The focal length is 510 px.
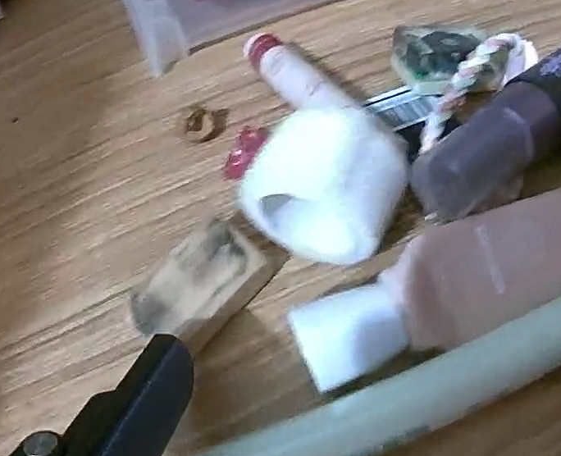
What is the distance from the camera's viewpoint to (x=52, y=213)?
17.3cm

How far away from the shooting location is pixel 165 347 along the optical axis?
108mm

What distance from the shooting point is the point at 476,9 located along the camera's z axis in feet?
0.649

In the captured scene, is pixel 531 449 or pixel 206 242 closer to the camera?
pixel 531 449

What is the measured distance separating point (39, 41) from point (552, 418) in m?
0.292

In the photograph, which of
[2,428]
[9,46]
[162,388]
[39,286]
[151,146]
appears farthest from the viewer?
[9,46]

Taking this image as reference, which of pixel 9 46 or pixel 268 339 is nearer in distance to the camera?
pixel 268 339

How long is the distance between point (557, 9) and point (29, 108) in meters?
0.251

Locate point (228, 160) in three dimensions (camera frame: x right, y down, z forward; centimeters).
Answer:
(-1.7, -2.2, 16.2)

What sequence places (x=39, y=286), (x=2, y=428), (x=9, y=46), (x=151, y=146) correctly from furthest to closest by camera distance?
1. (x=9, y=46)
2. (x=151, y=146)
3. (x=39, y=286)
4. (x=2, y=428)

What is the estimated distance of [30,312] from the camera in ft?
0.496

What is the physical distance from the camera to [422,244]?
0.383 feet

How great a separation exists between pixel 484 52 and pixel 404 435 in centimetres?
11.6

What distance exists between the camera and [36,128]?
203 millimetres

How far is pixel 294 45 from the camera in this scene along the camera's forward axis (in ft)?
0.660

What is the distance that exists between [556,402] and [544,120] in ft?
0.247

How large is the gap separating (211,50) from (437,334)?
0.156m

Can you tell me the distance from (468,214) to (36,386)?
0.135 m

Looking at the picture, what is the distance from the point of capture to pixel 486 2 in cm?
20.0

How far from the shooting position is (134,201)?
0.168 m

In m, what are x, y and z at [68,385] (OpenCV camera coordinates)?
(-0.064, 0.046, 0.135)

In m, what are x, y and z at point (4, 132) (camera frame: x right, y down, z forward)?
(-0.131, -0.041, 0.208)
